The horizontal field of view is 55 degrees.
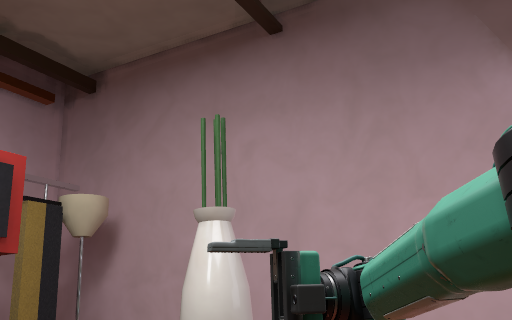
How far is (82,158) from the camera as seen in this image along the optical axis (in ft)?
17.425

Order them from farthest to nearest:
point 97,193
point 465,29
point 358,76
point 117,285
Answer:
point 97,193
point 117,285
point 358,76
point 465,29

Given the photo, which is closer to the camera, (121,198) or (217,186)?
(217,186)

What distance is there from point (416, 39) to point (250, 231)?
2.043 m

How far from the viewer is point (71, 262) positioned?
198.42 inches

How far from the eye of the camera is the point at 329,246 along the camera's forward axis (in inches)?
148.72

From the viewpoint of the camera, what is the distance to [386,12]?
3993 mm

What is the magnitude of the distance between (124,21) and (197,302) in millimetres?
3041

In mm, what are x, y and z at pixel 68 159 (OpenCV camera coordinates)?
(-2075, -6, 5414)

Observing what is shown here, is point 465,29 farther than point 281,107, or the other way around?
point 281,107

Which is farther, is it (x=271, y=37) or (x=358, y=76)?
(x=271, y=37)

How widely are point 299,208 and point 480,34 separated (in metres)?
1.885

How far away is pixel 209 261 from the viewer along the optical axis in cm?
251.8

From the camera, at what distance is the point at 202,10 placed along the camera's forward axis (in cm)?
441.9

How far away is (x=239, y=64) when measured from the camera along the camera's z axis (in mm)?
4586

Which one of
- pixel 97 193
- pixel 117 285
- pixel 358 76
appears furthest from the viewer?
pixel 97 193

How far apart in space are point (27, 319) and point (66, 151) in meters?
2.133

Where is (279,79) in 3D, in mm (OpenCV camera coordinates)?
(208, -714, 4338)

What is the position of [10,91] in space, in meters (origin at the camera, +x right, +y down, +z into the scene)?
(-2.537, -0.708, 5.057)

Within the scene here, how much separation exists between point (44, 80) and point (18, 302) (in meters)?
2.652

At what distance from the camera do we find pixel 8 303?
15.277 ft

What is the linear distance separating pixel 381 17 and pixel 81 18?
2.662 metres

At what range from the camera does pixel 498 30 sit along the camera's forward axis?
3.542 meters
